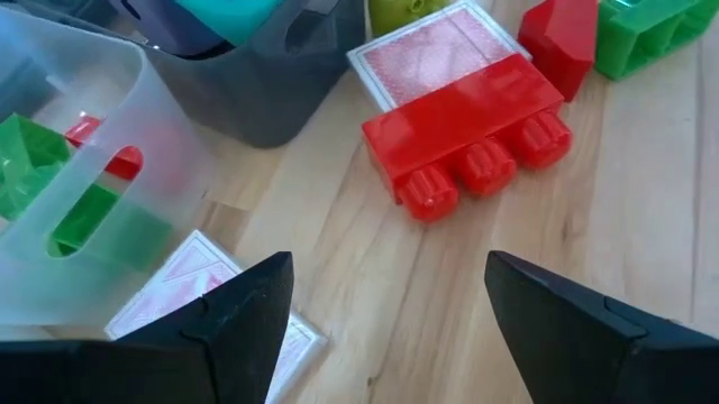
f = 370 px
How far does the camera sit from the point at 399,125? Answer in a sentence. From the viewpoint of this photo, the point at 399,125 is 0.19 meters away.
depth of the point at 303,334
Answer in a sentence. In camera coordinates, the point at 303,334 has a depth of 0.16 meters.
The pink-white card at 433,51 closer than the long red plastic brick at 472,134? no
distance from camera to the translucent plastic bin at 102,168? Answer in a sentence. The translucent plastic bin at 102,168 sits 0.16 meters from the camera.
Is the point at 276,125 less than 0.1 meters out from the lens? no
How far does the point at 611,67 lie from the point of view of this shot? Answer in a sentence. The point at 611,67 is at a depth of 0.21 meters.
